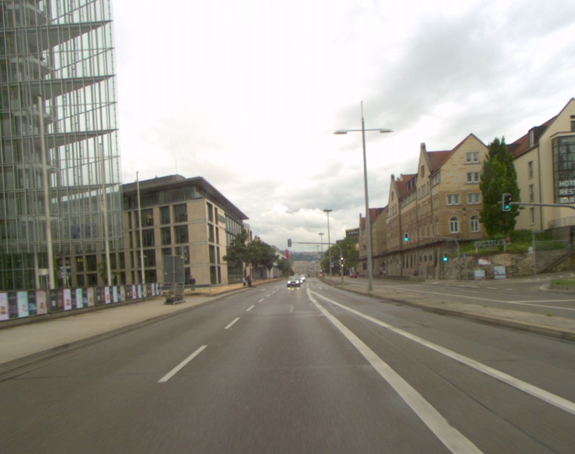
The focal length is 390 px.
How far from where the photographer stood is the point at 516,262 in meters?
42.6

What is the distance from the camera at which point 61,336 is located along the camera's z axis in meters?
10.6

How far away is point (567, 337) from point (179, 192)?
6868 centimetres

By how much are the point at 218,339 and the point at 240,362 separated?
3.01 meters

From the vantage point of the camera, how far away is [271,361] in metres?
7.14

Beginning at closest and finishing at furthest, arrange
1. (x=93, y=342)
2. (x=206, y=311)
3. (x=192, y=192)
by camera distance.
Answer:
1. (x=93, y=342)
2. (x=206, y=311)
3. (x=192, y=192)

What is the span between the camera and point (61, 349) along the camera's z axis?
8.51 meters

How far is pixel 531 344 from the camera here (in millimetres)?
8140

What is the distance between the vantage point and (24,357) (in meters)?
7.70

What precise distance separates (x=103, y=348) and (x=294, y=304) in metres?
12.4

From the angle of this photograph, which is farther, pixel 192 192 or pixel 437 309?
pixel 192 192

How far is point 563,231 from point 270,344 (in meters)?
48.4

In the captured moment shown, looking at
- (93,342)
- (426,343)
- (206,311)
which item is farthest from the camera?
(206,311)

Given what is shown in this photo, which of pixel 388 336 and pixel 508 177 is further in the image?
pixel 508 177

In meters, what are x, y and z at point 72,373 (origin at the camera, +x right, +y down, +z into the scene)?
(-4.01, 2.73, 6.89)

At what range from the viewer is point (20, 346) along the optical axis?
9131mm

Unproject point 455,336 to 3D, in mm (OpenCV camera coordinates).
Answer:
(4227, 2744, 9478)

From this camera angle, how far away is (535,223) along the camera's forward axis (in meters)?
51.4

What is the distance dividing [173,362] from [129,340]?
3.63m

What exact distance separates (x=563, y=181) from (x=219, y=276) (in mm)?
52393

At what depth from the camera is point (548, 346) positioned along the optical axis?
800 centimetres

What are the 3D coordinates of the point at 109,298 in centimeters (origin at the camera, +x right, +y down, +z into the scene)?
(-918, 370, 1958)

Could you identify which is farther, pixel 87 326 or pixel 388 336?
pixel 87 326
